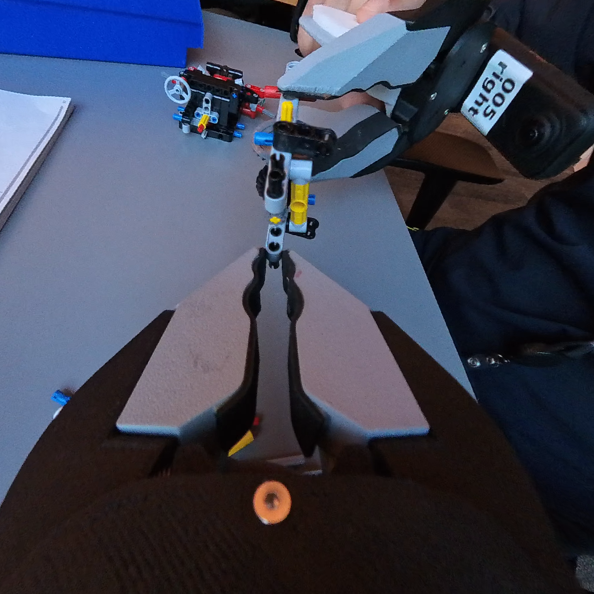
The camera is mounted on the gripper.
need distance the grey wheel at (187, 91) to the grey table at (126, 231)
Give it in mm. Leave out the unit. 145
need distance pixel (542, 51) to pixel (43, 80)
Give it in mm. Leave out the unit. 494
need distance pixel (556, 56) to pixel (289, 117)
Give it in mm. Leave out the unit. 349
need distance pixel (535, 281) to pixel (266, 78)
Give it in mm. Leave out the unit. 397
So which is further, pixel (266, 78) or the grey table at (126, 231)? pixel (266, 78)
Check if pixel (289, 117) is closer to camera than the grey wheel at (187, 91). Yes
